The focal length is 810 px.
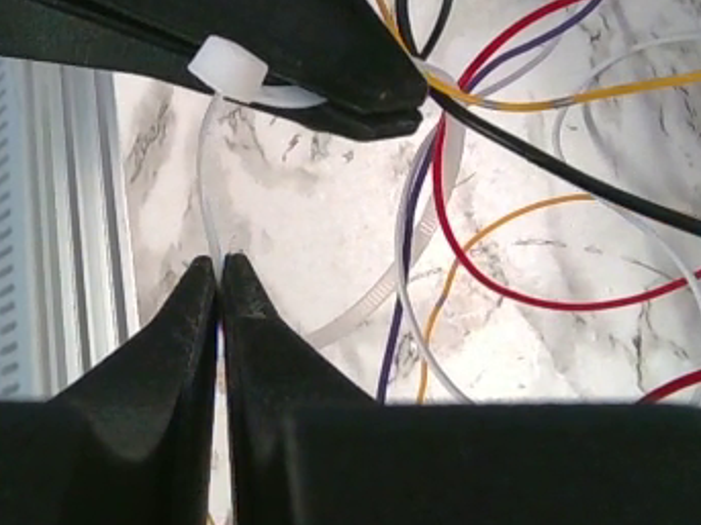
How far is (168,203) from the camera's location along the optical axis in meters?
0.333

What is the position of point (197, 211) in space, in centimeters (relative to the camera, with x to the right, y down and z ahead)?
(-6.3, -2.1, 32.2)

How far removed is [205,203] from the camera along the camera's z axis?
31.0cm

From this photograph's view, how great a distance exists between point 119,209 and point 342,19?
0.841ft

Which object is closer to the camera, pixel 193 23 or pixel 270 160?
pixel 193 23

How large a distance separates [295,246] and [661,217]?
0.403 feet

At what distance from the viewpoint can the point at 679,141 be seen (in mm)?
216

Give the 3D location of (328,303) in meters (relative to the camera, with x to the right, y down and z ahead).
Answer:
(-0.008, 0.014, 0.278)

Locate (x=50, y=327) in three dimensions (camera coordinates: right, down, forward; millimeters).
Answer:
(-145, 32, 376)

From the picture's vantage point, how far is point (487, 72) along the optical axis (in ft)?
0.820

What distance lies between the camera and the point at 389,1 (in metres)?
0.276

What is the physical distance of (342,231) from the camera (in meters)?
0.278

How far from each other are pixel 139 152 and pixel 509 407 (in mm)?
334

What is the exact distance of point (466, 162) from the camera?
0.252 metres

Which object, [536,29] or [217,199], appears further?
[217,199]

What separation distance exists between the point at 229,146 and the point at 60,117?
133 millimetres

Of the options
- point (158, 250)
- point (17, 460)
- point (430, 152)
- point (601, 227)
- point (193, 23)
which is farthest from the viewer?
point (158, 250)

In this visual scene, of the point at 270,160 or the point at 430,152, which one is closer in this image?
the point at 430,152

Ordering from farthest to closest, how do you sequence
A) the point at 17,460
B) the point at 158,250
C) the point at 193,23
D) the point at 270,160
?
the point at 158,250
the point at 270,160
the point at 193,23
the point at 17,460

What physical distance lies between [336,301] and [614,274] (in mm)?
91

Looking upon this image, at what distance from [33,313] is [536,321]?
256mm

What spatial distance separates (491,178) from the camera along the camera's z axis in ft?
0.808

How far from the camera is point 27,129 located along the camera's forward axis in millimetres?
412
